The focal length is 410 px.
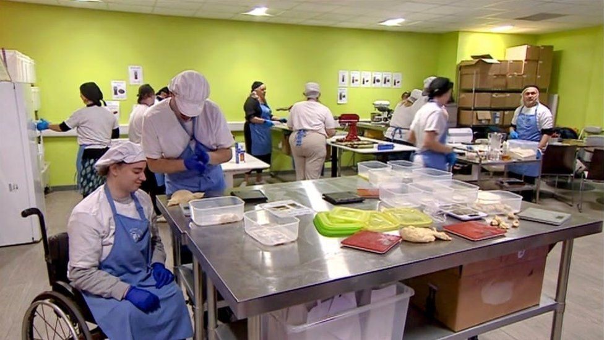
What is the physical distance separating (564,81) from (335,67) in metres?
4.33

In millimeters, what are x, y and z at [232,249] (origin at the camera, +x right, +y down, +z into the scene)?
(-240, 278, 1433)

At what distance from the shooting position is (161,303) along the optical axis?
167 cm

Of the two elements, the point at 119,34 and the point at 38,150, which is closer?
the point at 38,150

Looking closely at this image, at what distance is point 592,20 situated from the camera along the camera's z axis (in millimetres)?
6582

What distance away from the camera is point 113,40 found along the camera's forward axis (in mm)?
6051

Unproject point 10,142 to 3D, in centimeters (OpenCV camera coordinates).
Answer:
(-260, -25, 366)

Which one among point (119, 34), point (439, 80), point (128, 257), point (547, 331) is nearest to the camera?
point (128, 257)

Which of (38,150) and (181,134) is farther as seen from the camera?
(38,150)

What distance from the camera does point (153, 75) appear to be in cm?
634

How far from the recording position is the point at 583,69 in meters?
7.37

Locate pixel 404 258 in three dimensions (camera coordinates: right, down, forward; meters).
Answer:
(0.34, 0.30, 1.38)

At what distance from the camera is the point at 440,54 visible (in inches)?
324

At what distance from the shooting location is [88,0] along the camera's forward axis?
5.39 m

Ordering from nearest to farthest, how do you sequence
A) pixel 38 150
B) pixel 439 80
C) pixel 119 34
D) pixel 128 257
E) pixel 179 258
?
pixel 128 257
pixel 179 258
pixel 439 80
pixel 38 150
pixel 119 34

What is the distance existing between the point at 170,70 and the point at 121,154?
16.8 ft

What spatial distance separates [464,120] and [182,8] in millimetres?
5244

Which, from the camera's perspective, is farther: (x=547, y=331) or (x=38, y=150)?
(x=38, y=150)

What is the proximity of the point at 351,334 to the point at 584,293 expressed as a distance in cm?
253

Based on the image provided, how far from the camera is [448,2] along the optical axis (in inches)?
215

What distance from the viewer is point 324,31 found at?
24.0 feet

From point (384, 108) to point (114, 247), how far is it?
6198 mm

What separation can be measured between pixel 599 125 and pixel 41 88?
8.92 m
